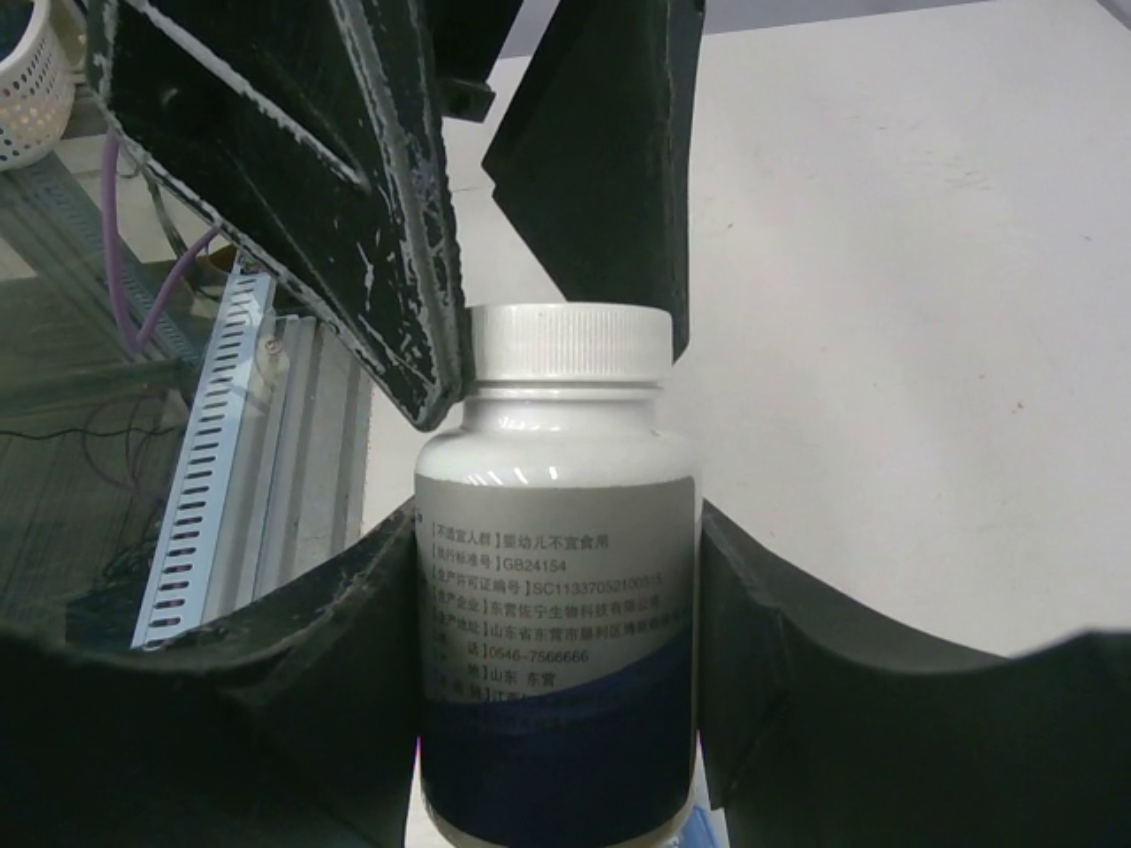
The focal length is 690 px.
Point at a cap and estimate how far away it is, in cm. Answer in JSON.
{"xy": [571, 343], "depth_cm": 10.2}
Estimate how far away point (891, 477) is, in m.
0.401
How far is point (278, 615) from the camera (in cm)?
8.3
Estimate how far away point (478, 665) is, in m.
0.101
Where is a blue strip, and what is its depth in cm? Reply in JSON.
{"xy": [584, 767], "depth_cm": 10.0}
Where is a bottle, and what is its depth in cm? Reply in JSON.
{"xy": [559, 504], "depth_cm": 9.7}
